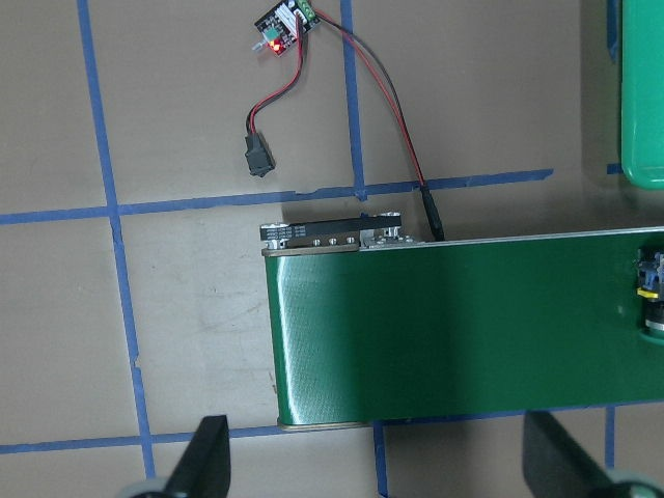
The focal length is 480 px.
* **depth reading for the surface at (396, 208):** 465mm
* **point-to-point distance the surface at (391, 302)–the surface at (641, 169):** 268mm
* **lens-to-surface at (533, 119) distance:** 453mm
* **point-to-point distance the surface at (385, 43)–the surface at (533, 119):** 157mm
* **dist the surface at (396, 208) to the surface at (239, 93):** 183mm
